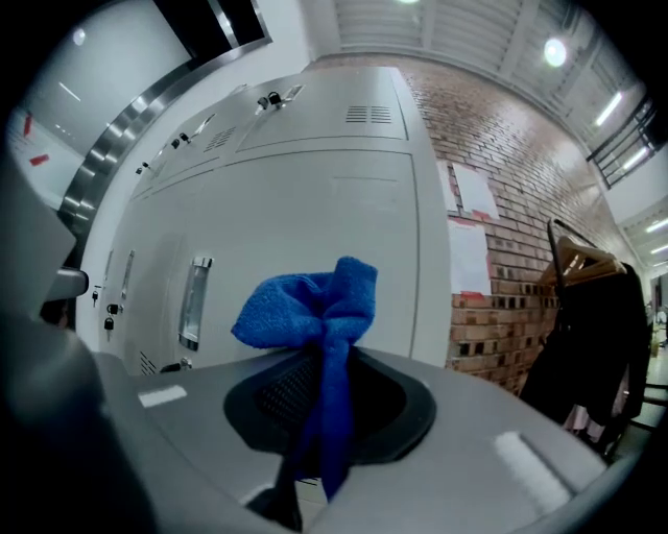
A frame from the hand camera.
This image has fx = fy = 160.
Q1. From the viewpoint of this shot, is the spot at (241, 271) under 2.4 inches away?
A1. Nope.

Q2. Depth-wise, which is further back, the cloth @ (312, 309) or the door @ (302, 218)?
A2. door

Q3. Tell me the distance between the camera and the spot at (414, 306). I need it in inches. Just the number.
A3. 4.4

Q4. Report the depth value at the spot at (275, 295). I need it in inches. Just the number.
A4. 4.1

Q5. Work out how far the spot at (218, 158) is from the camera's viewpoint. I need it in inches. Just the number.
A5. 8.0

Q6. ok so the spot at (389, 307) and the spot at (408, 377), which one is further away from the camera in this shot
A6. spot at (389, 307)

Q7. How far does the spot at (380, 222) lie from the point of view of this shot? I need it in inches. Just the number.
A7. 5.2

